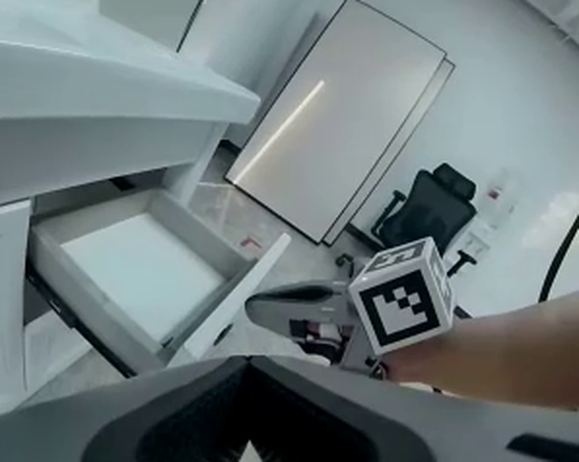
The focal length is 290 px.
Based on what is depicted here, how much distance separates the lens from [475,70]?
7.313 ft

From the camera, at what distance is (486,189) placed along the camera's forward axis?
241.9 cm

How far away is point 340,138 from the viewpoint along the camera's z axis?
2.219 metres

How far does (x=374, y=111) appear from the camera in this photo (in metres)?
2.166

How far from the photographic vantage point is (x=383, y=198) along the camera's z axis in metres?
2.625

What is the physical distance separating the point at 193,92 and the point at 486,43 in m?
3.065

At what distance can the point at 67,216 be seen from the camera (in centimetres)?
31.8

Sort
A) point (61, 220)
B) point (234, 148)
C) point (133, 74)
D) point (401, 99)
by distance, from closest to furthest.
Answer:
point (133, 74) < point (61, 220) < point (401, 99) < point (234, 148)

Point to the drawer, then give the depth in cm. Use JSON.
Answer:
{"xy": [133, 268], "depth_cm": 40.1}

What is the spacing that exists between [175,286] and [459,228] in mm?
2272

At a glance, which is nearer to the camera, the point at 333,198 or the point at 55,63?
the point at 55,63

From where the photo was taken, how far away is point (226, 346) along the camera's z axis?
1.054 meters

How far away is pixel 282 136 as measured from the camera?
2261mm

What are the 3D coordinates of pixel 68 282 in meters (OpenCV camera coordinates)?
(-0.244, 0.061, 0.270)

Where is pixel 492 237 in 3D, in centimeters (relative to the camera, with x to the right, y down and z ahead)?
(178.8, 7.3, 237.4)

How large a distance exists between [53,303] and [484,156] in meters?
3.002

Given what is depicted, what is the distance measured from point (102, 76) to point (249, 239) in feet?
5.392

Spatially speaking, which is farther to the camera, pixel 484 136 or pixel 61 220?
pixel 484 136
